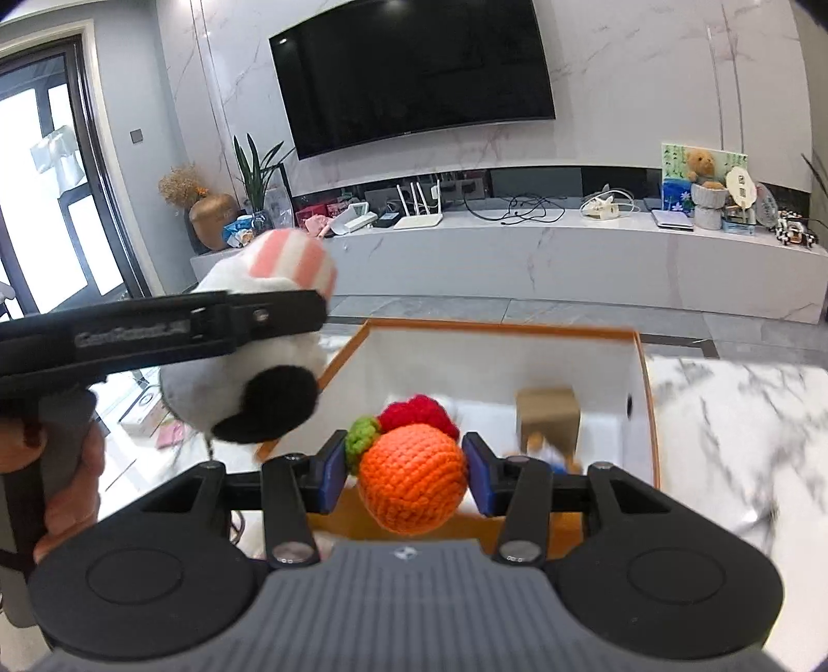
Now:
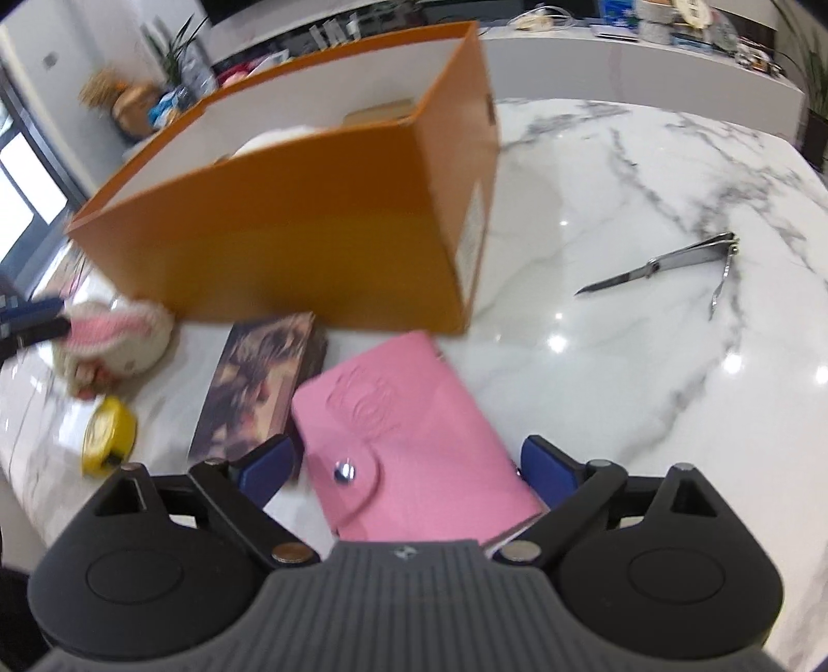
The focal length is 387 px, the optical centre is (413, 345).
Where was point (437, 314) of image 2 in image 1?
hidden
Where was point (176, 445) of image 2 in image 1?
hidden
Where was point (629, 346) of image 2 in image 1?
hidden
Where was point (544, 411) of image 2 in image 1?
hidden
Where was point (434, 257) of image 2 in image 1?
hidden
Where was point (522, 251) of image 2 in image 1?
hidden
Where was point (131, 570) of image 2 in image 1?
on the gripper
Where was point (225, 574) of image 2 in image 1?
on the gripper
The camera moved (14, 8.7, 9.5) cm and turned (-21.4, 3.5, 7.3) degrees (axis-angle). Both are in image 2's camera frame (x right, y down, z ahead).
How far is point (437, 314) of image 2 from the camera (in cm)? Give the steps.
In image 1: hidden, so can't triangulate
Depth ≈ 17.9 cm
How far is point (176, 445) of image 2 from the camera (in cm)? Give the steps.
In image 1: hidden, so can't triangulate
Depth ≈ 19.8 cm
